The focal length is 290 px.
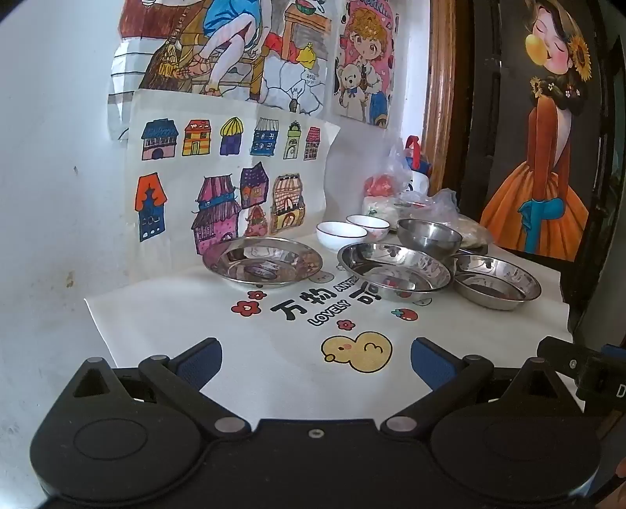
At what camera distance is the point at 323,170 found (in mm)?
555

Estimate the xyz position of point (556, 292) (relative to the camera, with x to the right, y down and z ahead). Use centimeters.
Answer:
(48.1, 4.4, 43.4)

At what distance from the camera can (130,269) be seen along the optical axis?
313mm

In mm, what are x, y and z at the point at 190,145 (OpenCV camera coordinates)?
(-158, -158, 324)

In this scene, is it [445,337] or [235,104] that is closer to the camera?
[445,337]

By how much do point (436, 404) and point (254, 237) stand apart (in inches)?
16.96

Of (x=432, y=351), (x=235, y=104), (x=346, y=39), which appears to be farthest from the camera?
(x=346, y=39)

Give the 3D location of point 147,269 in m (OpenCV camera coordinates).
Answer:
(-0.216, -0.001, 0.335)

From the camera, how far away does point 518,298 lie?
37.0 cm

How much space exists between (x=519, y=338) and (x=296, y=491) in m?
0.368

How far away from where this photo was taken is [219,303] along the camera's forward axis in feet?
1.033

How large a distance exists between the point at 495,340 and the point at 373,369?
6.62 inches

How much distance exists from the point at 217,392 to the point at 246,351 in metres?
0.054

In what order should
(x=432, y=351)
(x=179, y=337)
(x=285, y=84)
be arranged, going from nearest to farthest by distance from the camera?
(x=432, y=351) < (x=179, y=337) < (x=285, y=84)

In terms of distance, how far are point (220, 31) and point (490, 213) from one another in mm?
1013

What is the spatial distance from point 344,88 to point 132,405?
615mm

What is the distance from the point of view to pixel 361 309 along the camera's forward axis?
0.338 meters

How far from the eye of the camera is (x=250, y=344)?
0.855ft

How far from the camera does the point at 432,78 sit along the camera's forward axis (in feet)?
2.084

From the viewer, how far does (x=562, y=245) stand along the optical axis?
0.935m

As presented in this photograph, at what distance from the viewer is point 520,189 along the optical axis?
870 mm

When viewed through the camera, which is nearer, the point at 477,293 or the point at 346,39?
the point at 477,293

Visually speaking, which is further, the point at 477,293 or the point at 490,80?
the point at 490,80
